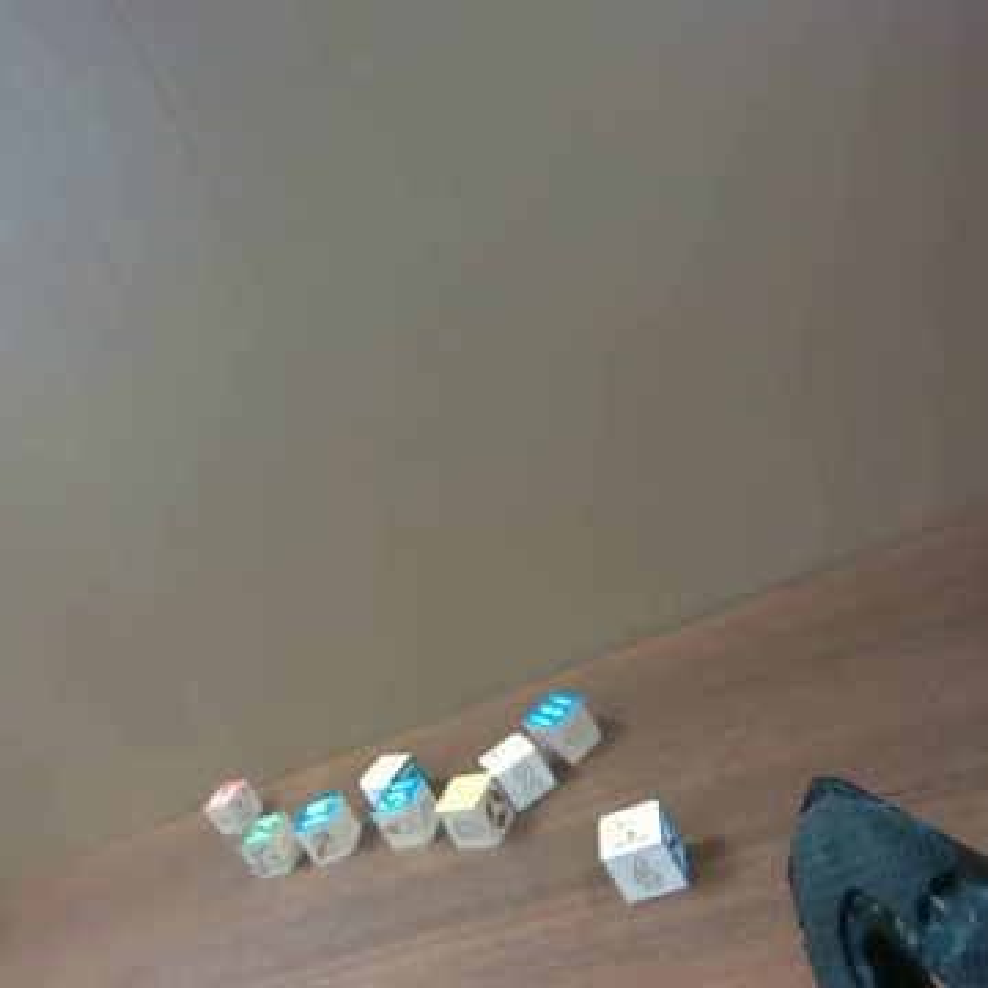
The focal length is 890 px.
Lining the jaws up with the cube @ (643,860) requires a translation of 127 mm to the right and 252 mm down.
